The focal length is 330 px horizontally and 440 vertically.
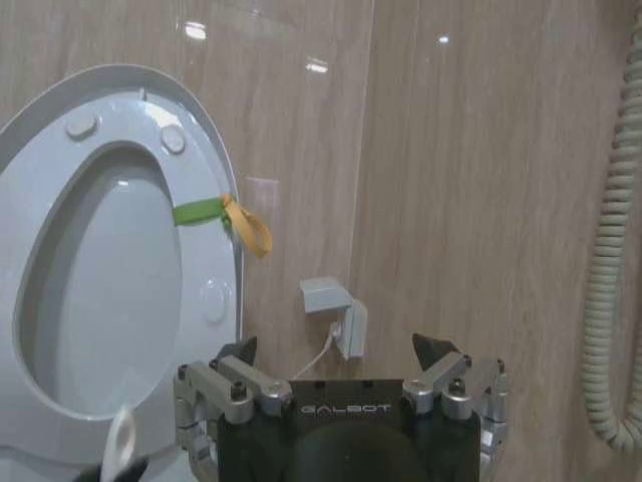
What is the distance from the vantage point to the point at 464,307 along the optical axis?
44.3 centimetres

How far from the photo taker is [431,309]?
1.700 feet

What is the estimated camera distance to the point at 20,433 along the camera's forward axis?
0.40 m

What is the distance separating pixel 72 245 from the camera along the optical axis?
490mm

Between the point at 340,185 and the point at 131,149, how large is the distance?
51.7 centimetres

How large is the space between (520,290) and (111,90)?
0.64m

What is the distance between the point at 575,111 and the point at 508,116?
0.09m

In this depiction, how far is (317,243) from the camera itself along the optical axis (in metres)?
0.89

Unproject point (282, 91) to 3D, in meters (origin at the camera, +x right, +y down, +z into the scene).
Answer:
(-0.108, -0.300, 0.833)

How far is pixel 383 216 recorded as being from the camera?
0.72 metres

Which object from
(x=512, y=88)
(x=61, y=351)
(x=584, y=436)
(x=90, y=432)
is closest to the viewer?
(x=584, y=436)

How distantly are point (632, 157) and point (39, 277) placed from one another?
0.68m

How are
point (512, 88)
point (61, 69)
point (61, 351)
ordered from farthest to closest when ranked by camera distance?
point (61, 69), point (61, 351), point (512, 88)

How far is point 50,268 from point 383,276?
580 mm

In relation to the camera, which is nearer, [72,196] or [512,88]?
[512,88]

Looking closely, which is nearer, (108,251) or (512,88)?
(512,88)

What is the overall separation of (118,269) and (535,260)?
1.899ft

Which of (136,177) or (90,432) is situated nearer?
(90,432)

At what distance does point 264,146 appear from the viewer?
837 millimetres

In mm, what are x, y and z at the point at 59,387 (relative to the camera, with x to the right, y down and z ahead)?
(-387, 155, 465)

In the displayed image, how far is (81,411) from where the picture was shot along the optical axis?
0.46m

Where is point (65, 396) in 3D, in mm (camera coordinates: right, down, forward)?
(-378, 165, 465)

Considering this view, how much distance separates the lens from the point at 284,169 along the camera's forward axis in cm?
85.3
